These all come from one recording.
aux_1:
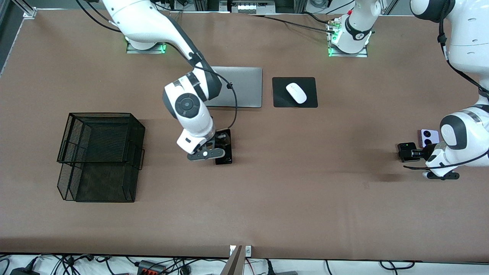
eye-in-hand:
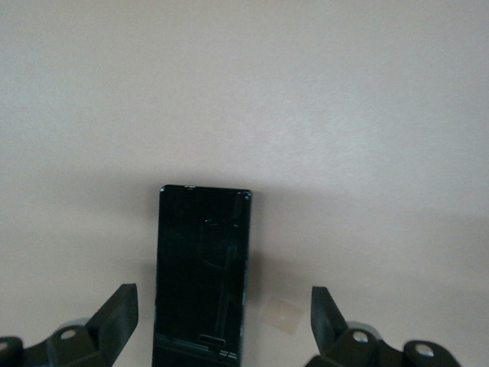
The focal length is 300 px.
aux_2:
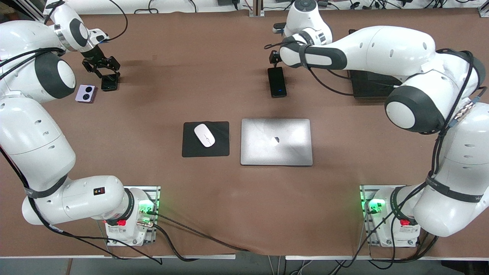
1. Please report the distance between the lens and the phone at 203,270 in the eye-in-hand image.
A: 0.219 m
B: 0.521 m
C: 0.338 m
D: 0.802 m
A
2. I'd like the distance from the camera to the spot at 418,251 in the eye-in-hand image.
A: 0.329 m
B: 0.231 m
B
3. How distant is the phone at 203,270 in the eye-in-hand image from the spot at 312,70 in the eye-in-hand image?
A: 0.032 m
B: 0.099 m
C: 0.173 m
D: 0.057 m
C
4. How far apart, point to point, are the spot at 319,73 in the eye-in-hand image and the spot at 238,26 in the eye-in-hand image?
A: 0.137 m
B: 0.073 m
B
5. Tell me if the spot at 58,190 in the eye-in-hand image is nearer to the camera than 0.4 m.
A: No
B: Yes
B
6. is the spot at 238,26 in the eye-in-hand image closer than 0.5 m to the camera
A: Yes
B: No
A
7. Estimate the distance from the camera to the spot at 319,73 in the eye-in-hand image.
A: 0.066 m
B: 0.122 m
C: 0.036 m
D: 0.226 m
D
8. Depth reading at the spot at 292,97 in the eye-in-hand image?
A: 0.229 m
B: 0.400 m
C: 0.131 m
A
